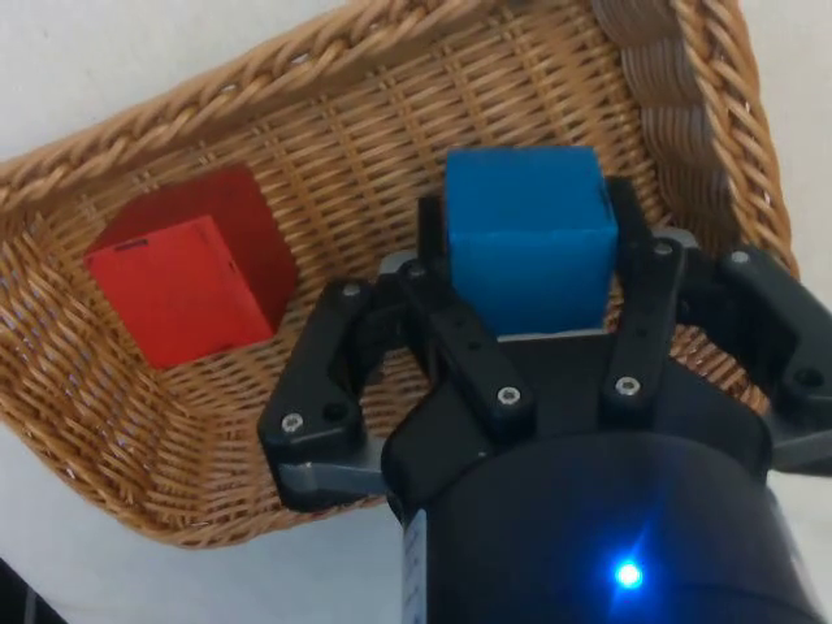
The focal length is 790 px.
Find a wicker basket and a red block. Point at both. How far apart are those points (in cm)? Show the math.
Wicker basket: at (345, 111), depth: about 28.5 cm
Red block: at (195, 267), depth: about 26.3 cm
Difference in the image plane: about 7.5 cm
Depth difference = 28.5 - 26.3 = 2.2 cm
Distance = sqrt(difference in the image plane^2 + depth difference^2) = sqrt(7.5^2 + 2.2^2) = 7.8 cm
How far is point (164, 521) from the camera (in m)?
0.366
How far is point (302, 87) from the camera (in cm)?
23.1
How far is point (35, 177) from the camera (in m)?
0.251
